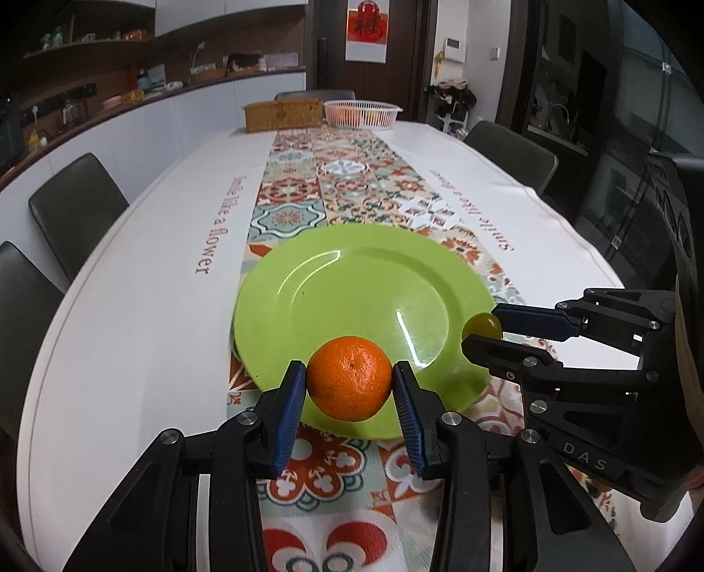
The z-distance from the camera to the point at (280, 354) is 18 centimeters.
Along the camera's viewing axis, the point at (289, 297) is 23 centimeters out.
The direct distance between the point at (289, 297) and the point at (280, 354) works out to 6 centimeters.
The distance from the camera to the point at (546, 155) exceeds that to the point at (487, 364) by 33 centimeters.
The scene depth at the point at (569, 280) is 28 centimeters.
Measured from the camera, the farther of the point at (354, 382) and the point at (382, 294) is the point at (382, 294).
Taking depth into account, the point at (382, 294) and the point at (487, 364) are 13 centimeters apart.
